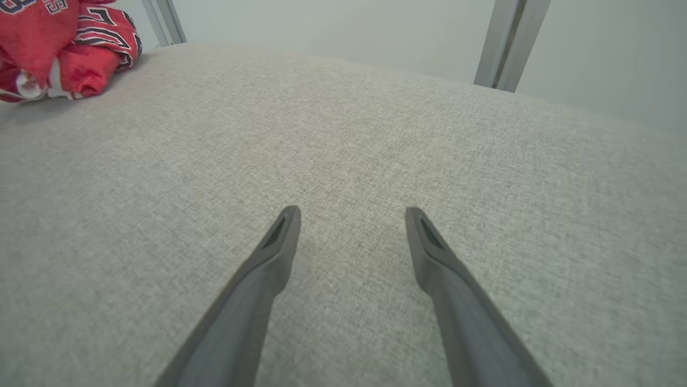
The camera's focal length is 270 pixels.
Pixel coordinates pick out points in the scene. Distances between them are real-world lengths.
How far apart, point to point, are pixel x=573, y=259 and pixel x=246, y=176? 157mm
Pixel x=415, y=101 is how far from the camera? 209mm
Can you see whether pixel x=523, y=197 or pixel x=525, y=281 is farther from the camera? pixel x=523, y=197
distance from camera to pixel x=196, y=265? 110mm
